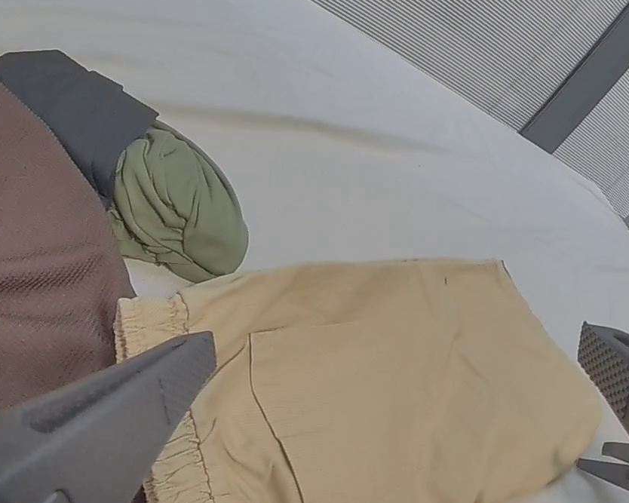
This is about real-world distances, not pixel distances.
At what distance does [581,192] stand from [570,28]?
613mm

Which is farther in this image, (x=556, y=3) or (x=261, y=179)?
(x=556, y=3)

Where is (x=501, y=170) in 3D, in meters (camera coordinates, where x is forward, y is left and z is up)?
(0.826, -0.433, 0.176)

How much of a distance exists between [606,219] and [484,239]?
0.89m

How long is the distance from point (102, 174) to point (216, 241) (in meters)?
0.09

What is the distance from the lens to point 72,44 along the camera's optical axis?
35.0 centimetres

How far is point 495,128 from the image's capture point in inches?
42.20

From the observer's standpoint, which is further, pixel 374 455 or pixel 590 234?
pixel 590 234

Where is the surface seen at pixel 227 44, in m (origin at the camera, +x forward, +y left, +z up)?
(0.523, 0.139, 0.295)

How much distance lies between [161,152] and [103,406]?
0.860 ft

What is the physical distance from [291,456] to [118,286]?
137mm

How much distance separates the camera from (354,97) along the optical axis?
2.090 feet

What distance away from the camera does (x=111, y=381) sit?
7.3 centimetres

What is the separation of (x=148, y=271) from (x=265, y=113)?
10.27 inches

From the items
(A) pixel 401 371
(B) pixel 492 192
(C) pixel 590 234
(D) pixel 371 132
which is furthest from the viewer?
(C) pixel 590 234

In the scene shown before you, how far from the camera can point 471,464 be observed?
0.29 metres

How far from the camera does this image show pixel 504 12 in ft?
3.39

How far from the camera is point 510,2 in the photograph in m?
1.01

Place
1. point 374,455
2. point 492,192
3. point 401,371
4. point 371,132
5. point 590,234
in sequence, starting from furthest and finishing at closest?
point 590,234, point 492,192, point 371,132, point 401,371, point 374,455

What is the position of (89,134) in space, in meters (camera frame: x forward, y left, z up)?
(0.257, 0.163, 0.073)

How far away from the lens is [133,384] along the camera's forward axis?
0.242 feet

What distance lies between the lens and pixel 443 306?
0.40m

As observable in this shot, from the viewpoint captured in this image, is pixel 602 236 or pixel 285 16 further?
pixel 602 236
